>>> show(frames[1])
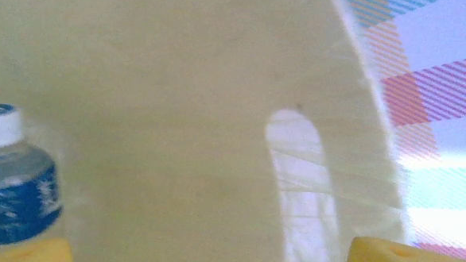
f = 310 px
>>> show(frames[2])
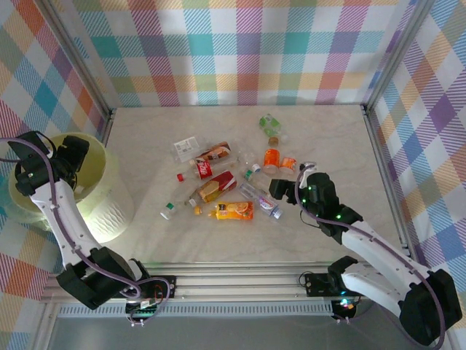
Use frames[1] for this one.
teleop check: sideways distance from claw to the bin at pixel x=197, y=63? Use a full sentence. To be in line with the bin at pixel x=197, y=63, the fingertips should slide 0.005 m to the left.
